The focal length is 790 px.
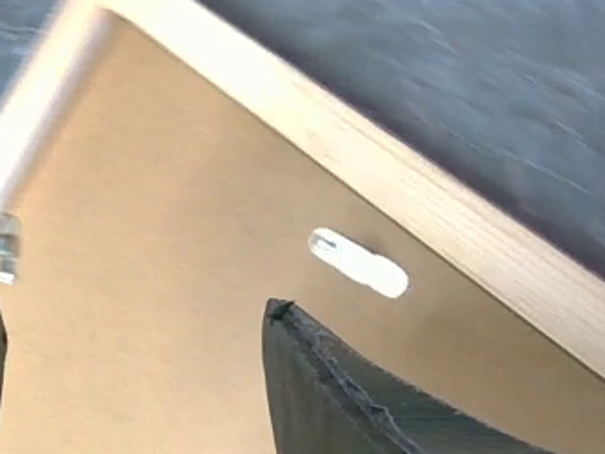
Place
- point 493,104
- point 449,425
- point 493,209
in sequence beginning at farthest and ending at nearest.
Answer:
point 493,104
point 493,209
point 449,425

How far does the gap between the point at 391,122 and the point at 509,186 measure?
0.033 metres

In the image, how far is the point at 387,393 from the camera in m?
0.101

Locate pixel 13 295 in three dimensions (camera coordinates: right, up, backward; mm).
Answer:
(-92, -22, -240)

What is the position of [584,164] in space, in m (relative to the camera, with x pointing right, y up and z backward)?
(0.061, 0.014, -0.192)

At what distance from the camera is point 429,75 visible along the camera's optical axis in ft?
0.676

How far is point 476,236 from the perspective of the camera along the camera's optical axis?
18.1 cm

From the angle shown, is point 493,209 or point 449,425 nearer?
point 449,425

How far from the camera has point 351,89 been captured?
21.3 cm

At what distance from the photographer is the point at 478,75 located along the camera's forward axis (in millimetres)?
202

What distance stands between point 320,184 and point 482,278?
47mm

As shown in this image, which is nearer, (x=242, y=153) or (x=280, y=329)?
(x=280, y=329)

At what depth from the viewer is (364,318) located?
0.656 feet

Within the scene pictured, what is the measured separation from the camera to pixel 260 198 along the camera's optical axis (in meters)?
0.211

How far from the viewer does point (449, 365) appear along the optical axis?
19.2cm

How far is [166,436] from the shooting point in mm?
217

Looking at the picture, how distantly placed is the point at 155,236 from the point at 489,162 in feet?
0.296

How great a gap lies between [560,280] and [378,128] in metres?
0.051

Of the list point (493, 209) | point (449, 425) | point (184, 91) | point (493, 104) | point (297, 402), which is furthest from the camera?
point (184, 91)

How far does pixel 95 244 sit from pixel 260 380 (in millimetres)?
65

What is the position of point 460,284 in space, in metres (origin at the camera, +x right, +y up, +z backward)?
(0.035, -0.013, -0.192)

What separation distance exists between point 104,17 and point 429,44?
0.299 feet

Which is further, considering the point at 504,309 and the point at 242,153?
the point at 242,153
